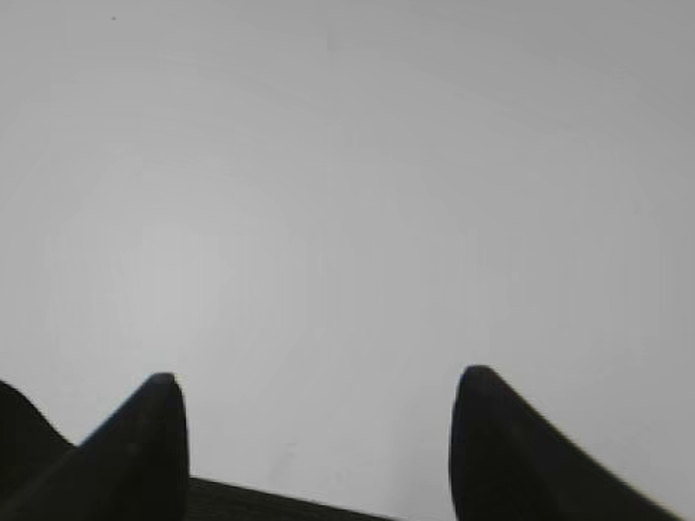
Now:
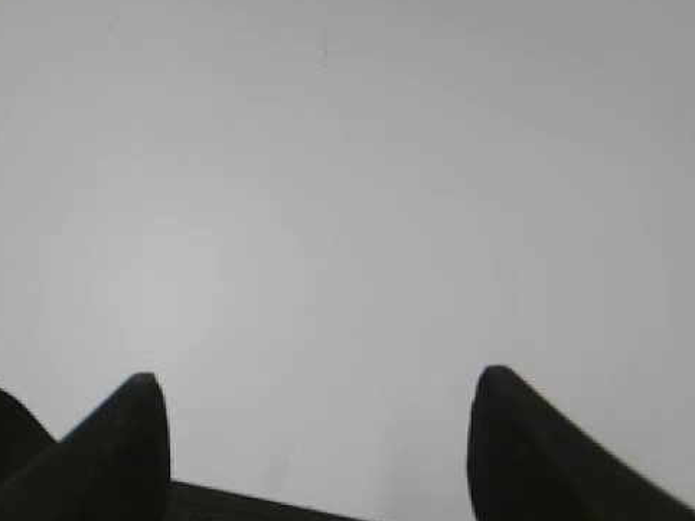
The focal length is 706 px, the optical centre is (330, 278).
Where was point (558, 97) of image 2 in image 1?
[563, 90]
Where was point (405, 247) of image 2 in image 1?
[410, 242]
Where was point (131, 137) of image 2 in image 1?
[136, 132]
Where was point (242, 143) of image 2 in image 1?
[247, 138]
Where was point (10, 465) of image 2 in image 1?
[18, 459]
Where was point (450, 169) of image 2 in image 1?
[455, 163]
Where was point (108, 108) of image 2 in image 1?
[113, 104]
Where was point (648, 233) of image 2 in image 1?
[653, 227]
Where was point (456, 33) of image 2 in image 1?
[460, 27]
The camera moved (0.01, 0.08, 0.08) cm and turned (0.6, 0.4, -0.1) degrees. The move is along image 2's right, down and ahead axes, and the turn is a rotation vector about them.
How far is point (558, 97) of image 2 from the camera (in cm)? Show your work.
In image 1: (563, 90)
Lens distortion: small
With the camera's turn undone = (563, 90) rotated by (-0.6, -0.4, 0.1) degrees = (557, 99)
Shift in y = 99 - 97 = 2 px, too small to triangulate
Depth ≈ 38.1 cm
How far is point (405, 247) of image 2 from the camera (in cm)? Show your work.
In image 1: (410, 242)
Lens distortion: small
With the camera's turn undone = (410, 242) rotated by (-0.6, -0.4, 0.1) degrees = (405, 250)
Shift in y = 250 - 247 = 3 px, too small to triangulate
Depth ≈ 34.5 cm
